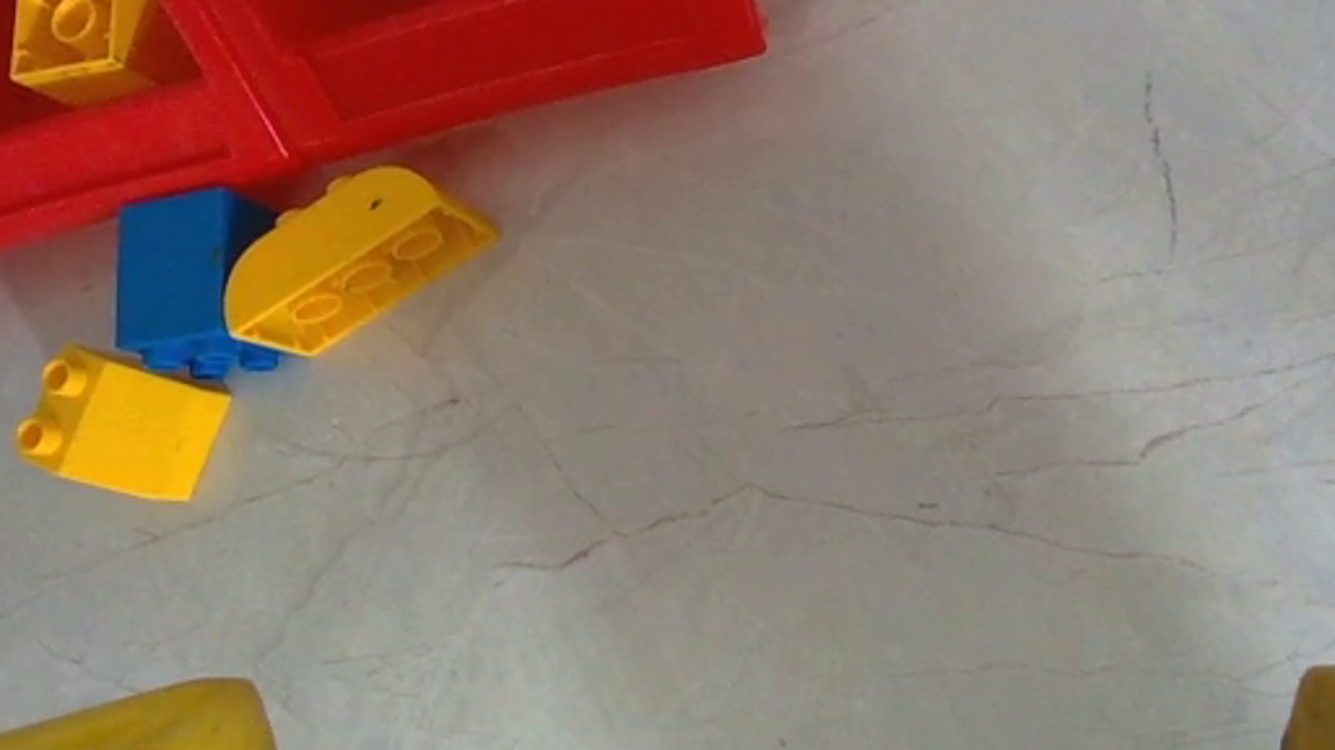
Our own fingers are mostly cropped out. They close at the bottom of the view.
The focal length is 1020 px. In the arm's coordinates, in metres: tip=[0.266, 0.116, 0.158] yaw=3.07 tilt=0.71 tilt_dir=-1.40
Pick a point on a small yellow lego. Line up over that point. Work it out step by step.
Small yellow lego: pixel (123, 421)
Spot straight below the gripper: (905, 639)
Offset right in the image ≈ -0.196 m
Offset up in the image ≈ 0.054 m
Image right, in the arm's axes = (cos(yaw), sin(yaw)) = (cos(3.07), sin(3.07)) = (-0.997, 0.072)
Image up, in the arm's axes = (-sin(yaw), cos(yaw)) = (-0.072, -0.997)
Move = offset right × image right + offset up × image up = -0.196 × (-0.997, 0.072) + 0.054 × (-0.072, -0.997) = (0.192, -0.068) m
New position = tip + move = (0.266, 0.116) + (0.192, -0.068) = (0.458, 0.048) m
Length of the move = √(0.192² + (-0.068)²) = 0.204 m
Lined up to begin with (within 0.02 m)? 0.204 ≥ 0.02, so no
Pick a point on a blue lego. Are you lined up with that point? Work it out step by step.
Blue lego: pixel (180, 278)
Spot straight below the gripper: (905, 639)
Offset right in the image ≈ -0.175 m
Offset up in the image ≈ 0.089 m
Image right, in the arm's axes = (cos(yaw), sin(yaw)) = (cos(3.07), sin(3.07)) = (-0.997, 0.072)
Image up, in the arm's axes = (-sin(yaw), cos(yaw)) = (-0.072, -0.997)
Move = offset right × image right + offset up × image up = -0.175 × (-0.997, 0.072) + 0.089 × (-0.072, -0.997) = (0.168, -0.101) m
New position = tip + move = (0.266, 0.116) + (0.168, -0.101) = (0.434, 0.015) m
Length of the move = √(0.168² + (-0.101)²) = 0.196 m
Lined up (within 0.02 m)? 0.196 ≥ 0.02, so no
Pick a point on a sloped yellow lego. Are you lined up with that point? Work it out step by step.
Sloped yellow lego: pixel (359, 258)
Spot straight below the gripper: (905, 639)
Offset right in the image ≈ -0.126 m
Offset up in the image ≈ 0.091 m
Image right, in the arm's axes = (cos(yaw), sin(yaw)) = (cos(3.07), sin(3.07)) = (-0.997, 0.072)
Image up, in the arm's axes = (-sin(yaw), cos(yaw)) = (-0.072, -0.997)
Move = offset right × image right + offset up × image up = -0.126 × (-0.997, 0.072) + 0.091 × (-0.072, -0.997) = (0.119, -0.100) m
New position = tip + move = (0.266, 0.116) + (0.119, -0.100) = (0.385, 0.016) m
Length of the move = √(0.119² + (-0.100)²) = 0.155 m
Lined up (within 0.02 m)? 0.155 ≥ 0.02, so no
